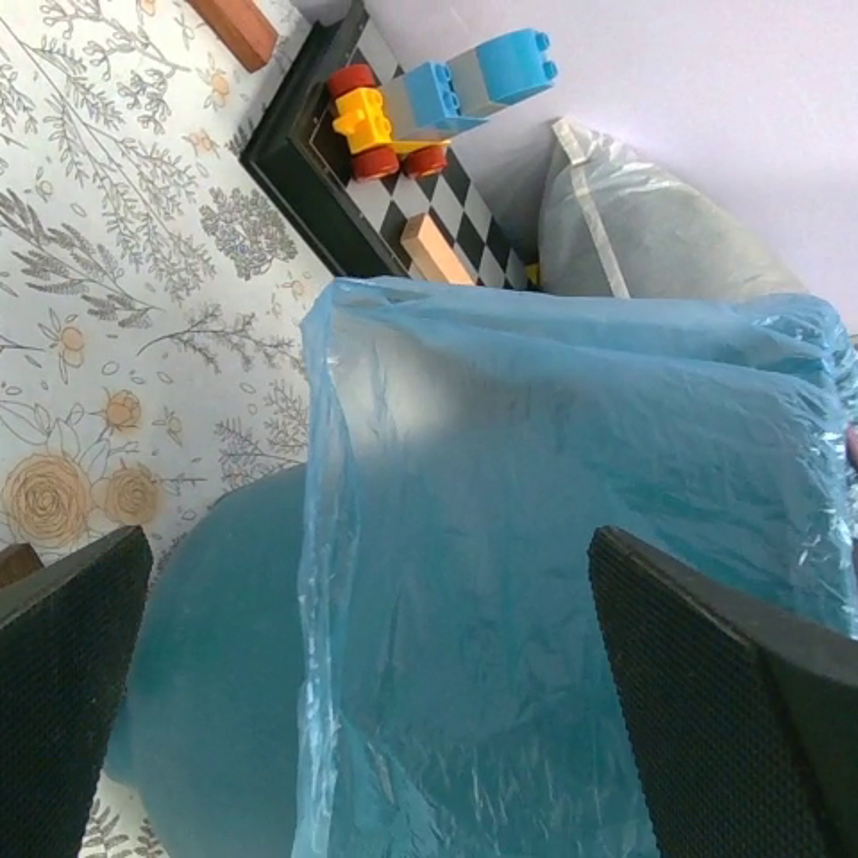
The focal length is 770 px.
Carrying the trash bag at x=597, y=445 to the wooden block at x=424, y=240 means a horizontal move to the left in the frame.
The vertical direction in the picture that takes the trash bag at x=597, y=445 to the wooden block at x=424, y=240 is up.
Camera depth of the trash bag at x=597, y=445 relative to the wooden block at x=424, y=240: closer.
